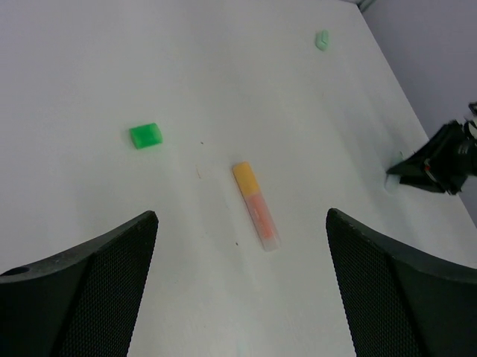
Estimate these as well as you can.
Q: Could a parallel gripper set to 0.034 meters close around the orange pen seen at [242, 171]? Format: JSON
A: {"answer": true}
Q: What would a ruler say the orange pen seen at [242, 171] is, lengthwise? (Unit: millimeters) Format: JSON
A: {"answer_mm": 115}
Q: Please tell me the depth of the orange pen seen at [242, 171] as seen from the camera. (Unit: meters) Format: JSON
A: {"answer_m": 0.376}
